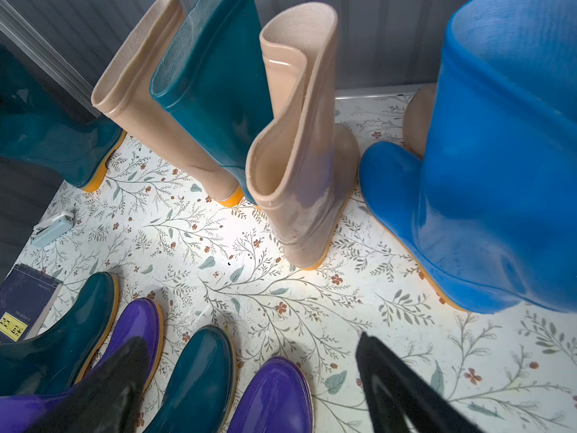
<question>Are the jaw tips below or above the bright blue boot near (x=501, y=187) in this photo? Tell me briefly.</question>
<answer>The jaw tips appear below the bright blue boot near (x=501, y=187) in the photo.</answer>
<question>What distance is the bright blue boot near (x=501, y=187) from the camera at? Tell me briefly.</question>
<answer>It's roughly 5.6 in from the lens.</answer>
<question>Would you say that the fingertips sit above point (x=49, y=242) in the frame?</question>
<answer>No.</answer>
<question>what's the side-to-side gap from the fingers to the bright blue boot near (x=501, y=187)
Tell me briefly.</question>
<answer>5.6 in right, roughly.</answer>
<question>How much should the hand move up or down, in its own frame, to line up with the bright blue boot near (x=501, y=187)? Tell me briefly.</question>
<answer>The bright blue boot near (x=501, y=187) is 1.4 in up.</answer>
